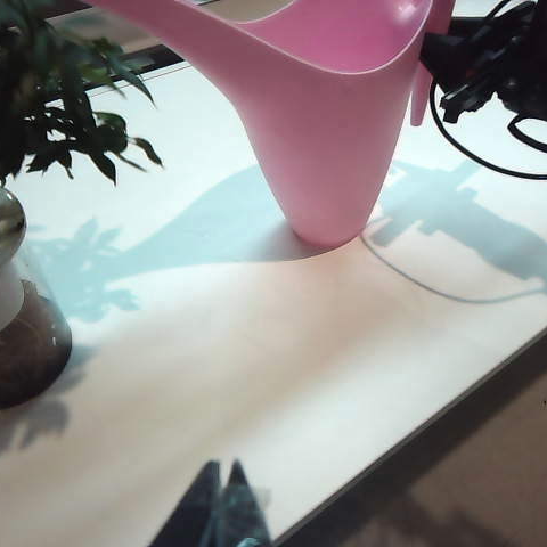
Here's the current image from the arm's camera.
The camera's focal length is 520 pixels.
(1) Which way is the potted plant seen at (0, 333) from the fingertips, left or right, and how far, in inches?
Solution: Centering the tool tip on the potted plant seen at (0, 333) calls for a sideways translation of 6.9 inches to the left.
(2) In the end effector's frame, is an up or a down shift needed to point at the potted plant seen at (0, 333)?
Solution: To aim directly at the potted plant seen at (0, 333), the end effector must shift, in its own frame, down.
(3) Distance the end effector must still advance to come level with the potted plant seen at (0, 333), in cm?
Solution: The potted plant seen at (0, 333) lies ahead of the gripper tips, along the gripper axis, by 21.7 centimeters.
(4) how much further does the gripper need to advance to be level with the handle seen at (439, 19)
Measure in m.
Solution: In the gripper's forward direction, the gap from the tips to the handle seen at (439, 19) measures 0.377 meters.
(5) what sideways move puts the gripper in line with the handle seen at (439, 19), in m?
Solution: Measured sideways from the fingers, the position of the handle seen at (439, 19) is 0.130 meters to the right.
